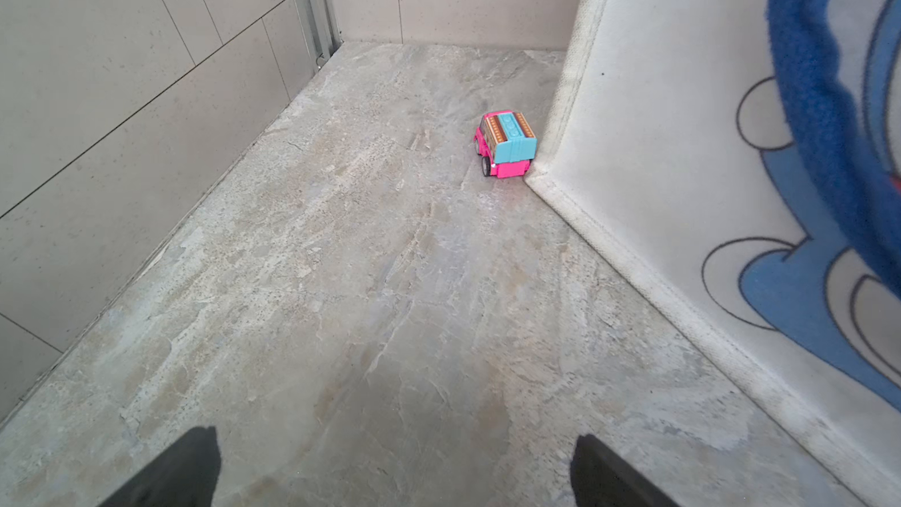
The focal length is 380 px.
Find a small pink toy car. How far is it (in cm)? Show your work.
Pixel: (504, 139)
Edges: (501, 110), (510, 176)
Apparent size = sqrt((510 - 501)^2 + (176 - 110)^2) = 67 px
Actual size: about 4.0 cm
Depth = focal length * actual size / apparent size = 380 * 4.0 / 67 = 22.7 cm
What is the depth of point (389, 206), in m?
0.250
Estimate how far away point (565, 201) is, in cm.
22.9
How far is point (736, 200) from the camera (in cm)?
15.4
